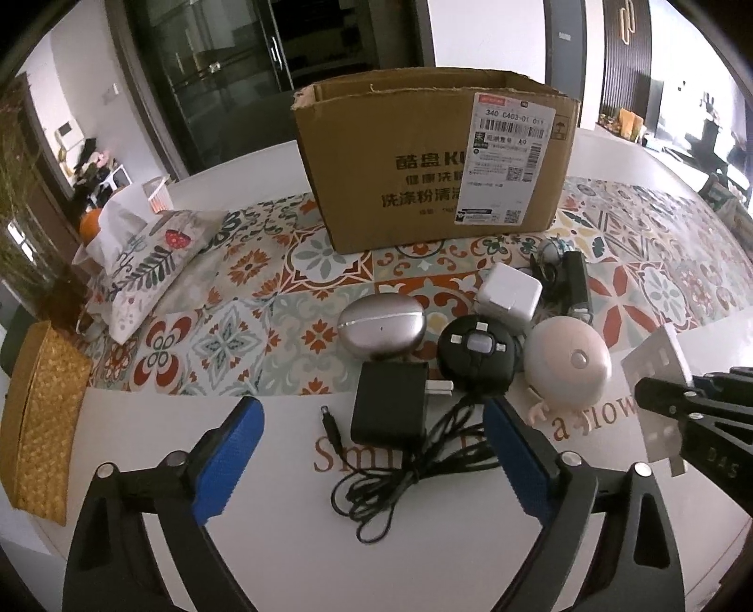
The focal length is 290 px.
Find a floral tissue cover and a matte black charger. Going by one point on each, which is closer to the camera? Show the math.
Floral tissue cover: at (155, 255), depth: about 27.8 cm
Matte black charger: at (390, 400), depth: about 16.4 cm
Comparison: 16.4 < 27.8
Closer: matte black charger
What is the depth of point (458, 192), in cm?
22.3
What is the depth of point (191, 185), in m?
0.541
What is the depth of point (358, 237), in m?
0.256
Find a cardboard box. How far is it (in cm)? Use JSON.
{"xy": [382, 139], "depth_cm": 17.9}
